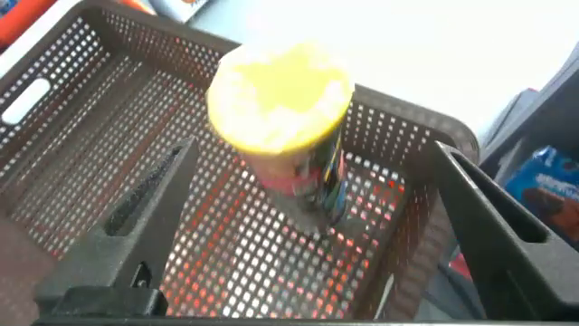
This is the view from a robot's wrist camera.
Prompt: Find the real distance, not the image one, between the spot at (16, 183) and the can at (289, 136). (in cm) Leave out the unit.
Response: 46.2

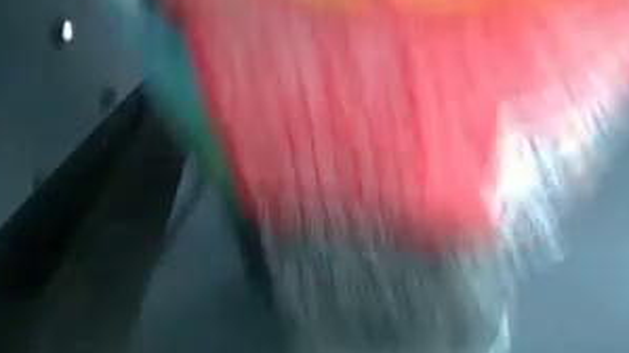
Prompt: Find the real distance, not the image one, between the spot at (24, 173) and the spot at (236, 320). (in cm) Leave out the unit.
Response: 8.0

